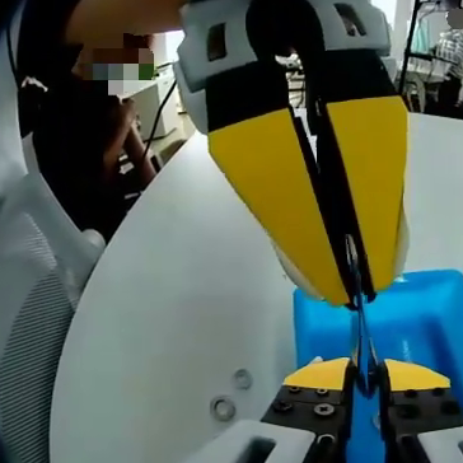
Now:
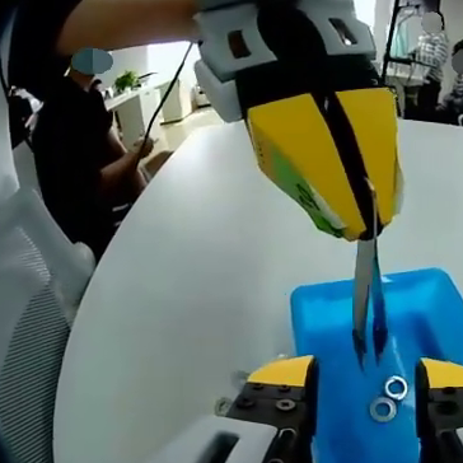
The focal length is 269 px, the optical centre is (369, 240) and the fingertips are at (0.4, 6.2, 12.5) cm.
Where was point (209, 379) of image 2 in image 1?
[208, 377]
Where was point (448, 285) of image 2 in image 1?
out of view
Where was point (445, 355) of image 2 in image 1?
[458, 362]
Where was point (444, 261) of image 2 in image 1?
[462, 262]
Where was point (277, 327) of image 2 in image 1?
[281, 328]
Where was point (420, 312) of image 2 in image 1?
[434, 315]
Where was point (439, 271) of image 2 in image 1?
[456, 273]
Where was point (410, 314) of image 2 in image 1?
[423, 317]
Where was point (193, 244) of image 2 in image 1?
[199, 238]
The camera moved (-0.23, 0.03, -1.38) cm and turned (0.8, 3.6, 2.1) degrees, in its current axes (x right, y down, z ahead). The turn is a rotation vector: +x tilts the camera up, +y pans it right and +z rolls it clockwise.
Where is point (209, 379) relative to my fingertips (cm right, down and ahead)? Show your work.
Same point in image 1: (208, 377)
Lens distortion: noticeable, but triangulation still works here
With the camera's turn undone = (208, 377) rotated by (-0.8, -3.6, -2.1) degrees = (188, 394)
Parallax in x = 188 - 209 = -21 px
Pixels from centre = 188 - 369 = -181 px
Depth = (focal length * move right - pixels from centre * move ahead) / parallax = (269 * (-0.23) - (-181) * (-1.38)) / (-21) = (-61.87 - 249.78) / (-21) = -311.65 / (-21) = 14.8 cm
Right of the camera ≈ -11.3 cm
Down from the camera ≈ 9.9 cm
Offset = (right, down, depth) - fingertips = (-11.3, 9.9, 14.8) - (0.4, 6.2, 12.5) = (-11.7, 3.7, 2.3) cm
Would the fingertips close on that exact spot? no
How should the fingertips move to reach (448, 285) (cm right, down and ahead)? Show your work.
Same point in image 1: out of view, so can't triangulate
Depth ≈ 19.9 cm
Right of the camera ≈ 6.1 cm
Down from the camera ≈ 3.5 cm
Offset = (right, down, depth) - fingertips = (6.1, 3.5, 19.9) - (0.4, 6.2, 12.5) = (5.7, -2.7, 7.4) cm
Would the fingertips close on that exact spot? no
